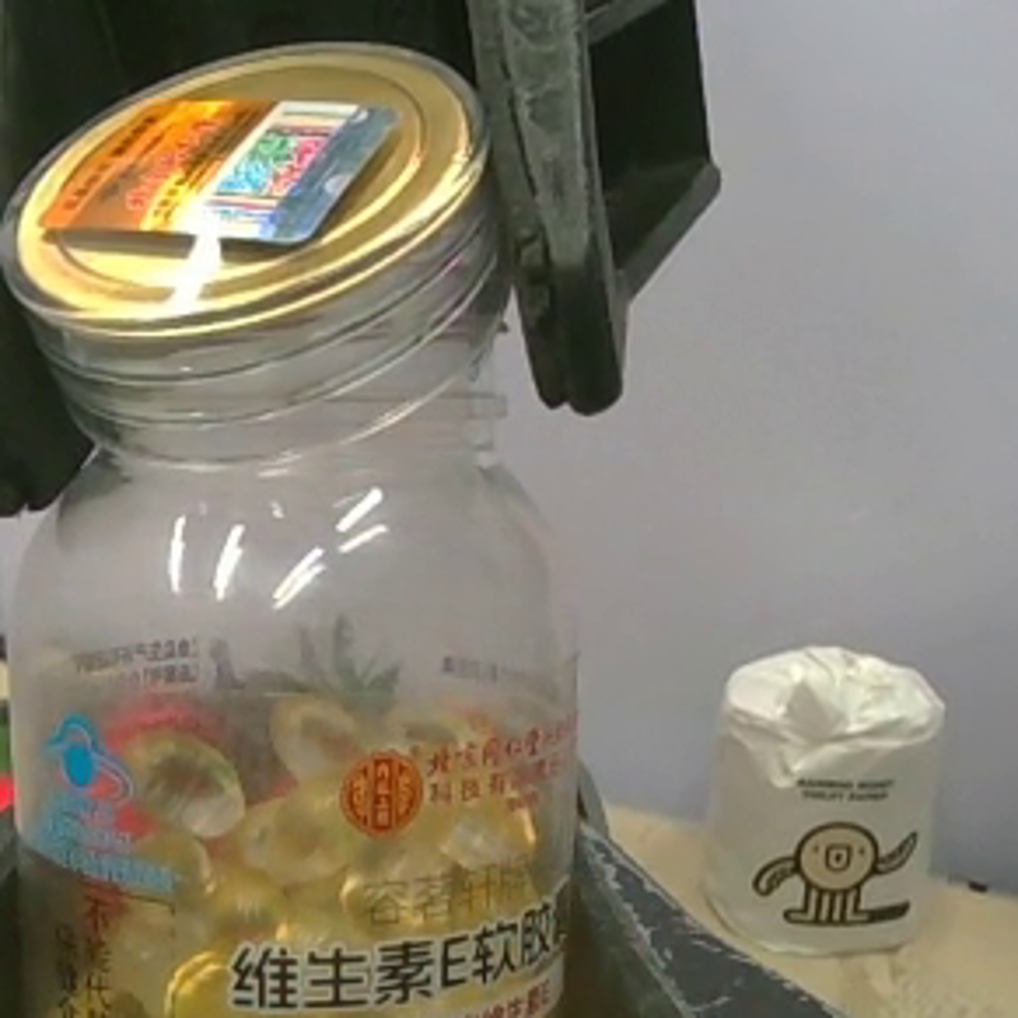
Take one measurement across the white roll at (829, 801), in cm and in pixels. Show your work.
Real size ≈ 9.7 cm
Opposite edges: (713, 793), (933, 809)
Size in the image = √((933 − 713)² + (809 − 793)²) = 221 px
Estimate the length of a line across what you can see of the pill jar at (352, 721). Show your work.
Real size ≈ 4.6 cm
Opposite edges: (16, 731), (572, 715)
Size in the image = √((572 − 16)² + (731 − 715)²) = 556 px
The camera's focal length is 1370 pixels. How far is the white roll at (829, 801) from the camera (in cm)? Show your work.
Distance from the camera = focal length × real size / size in the image = 1370 × 9.7 / 221 = 60.1 cm
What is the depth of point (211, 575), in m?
0.102
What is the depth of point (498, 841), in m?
0.108
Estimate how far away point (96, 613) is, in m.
0.105
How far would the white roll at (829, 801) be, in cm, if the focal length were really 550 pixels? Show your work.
Distance from the camera = focal length × real size / size in the image = 550 × 9.7 / 221 = 24.1 cm
